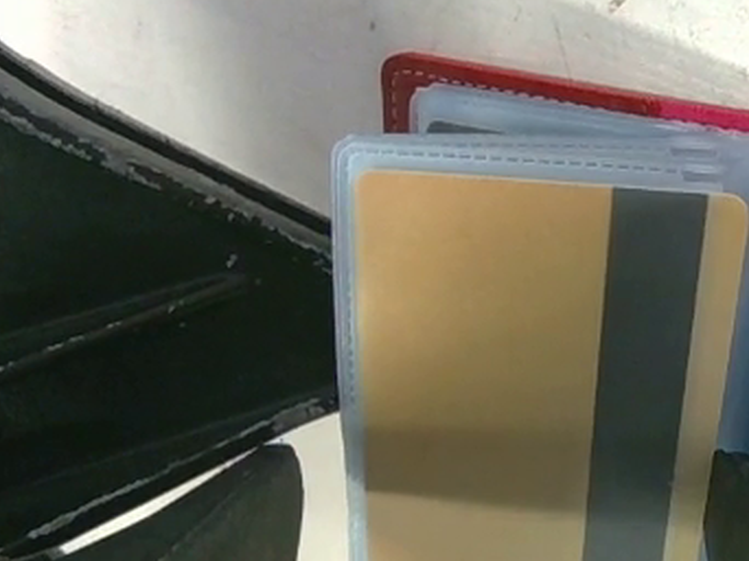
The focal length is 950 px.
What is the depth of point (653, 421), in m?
0.135
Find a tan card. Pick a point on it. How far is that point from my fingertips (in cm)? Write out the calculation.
Where the fingertips would meet: at (498, 466), depth ≈ 14.9 cm
Tan card: at (474, 395), depth ≈ 13.6 cm
Forward = object depth − fingertip depth = 13.6 − 14.9 = -1.3 cm
Right of the fingertips ≈ -0.3 cm
Down from the fingertips ≈ -1.2 cm
Straight-line distance = √(forward² + right² + down²) = √((-1.3)² + (-0.3)² + (-1.2)²) = 1.8 cm
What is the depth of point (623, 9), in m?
0.146
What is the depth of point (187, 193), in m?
0.130
